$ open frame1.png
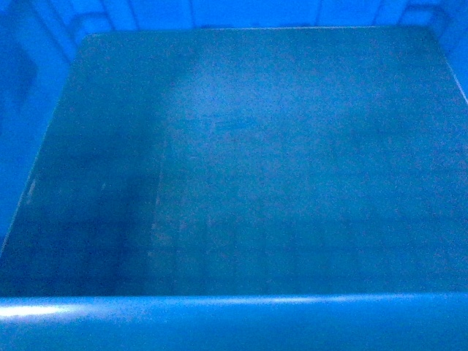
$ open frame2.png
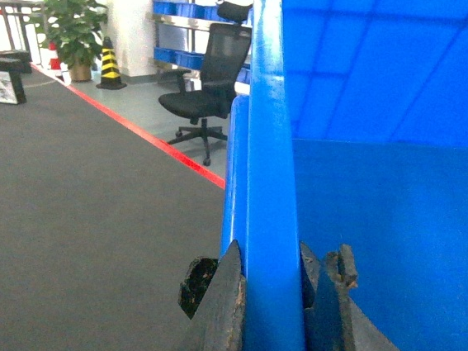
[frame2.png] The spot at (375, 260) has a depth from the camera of 10.0 inches.
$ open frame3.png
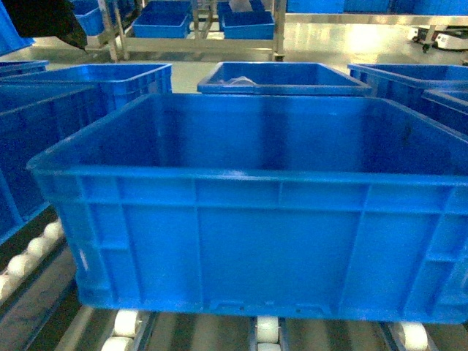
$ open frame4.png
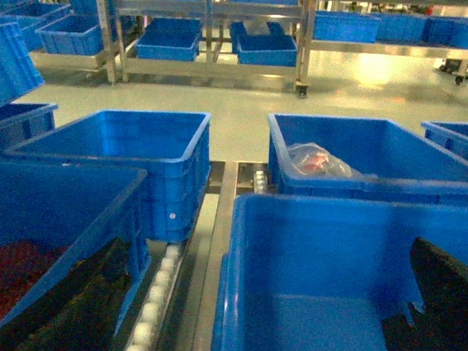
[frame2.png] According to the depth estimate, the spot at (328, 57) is 9.5 inches from the camera.
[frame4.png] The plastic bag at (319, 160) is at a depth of 28.4 inches.
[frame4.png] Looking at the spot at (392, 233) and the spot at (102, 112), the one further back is the spot at (102, 112).
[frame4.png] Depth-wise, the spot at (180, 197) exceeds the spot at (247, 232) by 5.8 inches.
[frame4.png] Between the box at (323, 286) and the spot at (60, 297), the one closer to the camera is the spot at (60, 297).
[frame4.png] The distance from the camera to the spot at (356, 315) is 17.8 inches.
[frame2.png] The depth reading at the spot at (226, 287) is 3.1 inches.
